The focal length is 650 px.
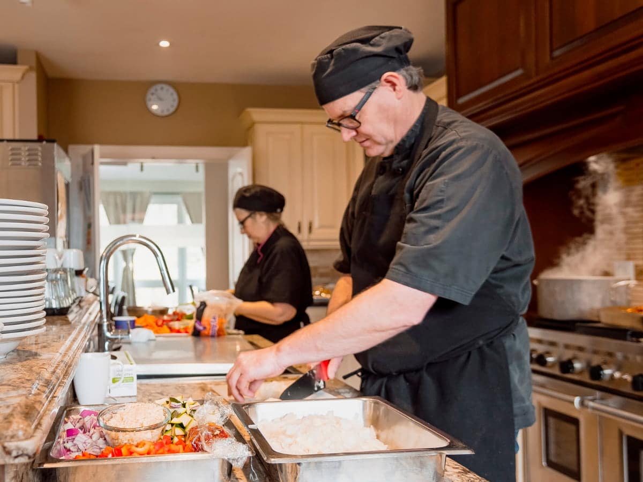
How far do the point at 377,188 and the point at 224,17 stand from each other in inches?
114

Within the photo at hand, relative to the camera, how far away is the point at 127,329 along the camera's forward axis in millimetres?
2391

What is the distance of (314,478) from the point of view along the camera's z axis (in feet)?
2.85

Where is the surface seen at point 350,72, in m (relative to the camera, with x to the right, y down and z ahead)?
(0.06, -0.38, 1.46)

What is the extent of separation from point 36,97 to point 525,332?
4371mm

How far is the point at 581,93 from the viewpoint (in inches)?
84.4

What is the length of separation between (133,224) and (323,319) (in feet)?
27.6

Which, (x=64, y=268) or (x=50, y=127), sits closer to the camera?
(x=64, y=268)

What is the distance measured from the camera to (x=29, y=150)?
4051 mm

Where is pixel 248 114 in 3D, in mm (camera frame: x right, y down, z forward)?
(-620, -1070, 5512)

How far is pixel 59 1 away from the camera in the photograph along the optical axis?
12.6ft

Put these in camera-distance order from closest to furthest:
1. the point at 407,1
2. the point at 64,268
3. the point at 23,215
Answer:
the point at 23,215, the point at 64,268, the point at 407,1

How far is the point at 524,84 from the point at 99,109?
4.19 metres

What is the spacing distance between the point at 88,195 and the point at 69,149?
56 cm

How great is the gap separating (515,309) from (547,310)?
3.93 ft

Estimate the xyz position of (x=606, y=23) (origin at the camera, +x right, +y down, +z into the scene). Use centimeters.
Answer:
(88, -67, 200)

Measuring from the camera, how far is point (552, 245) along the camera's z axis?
2.91 meters

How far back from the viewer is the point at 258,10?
407 cm

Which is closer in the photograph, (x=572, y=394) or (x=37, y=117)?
(x=572, y=394)

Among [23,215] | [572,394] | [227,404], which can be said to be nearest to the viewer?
[23,215]

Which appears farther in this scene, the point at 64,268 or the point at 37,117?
the point at 37,117

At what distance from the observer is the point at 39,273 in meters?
1.03

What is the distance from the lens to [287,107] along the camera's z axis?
5.90 meters
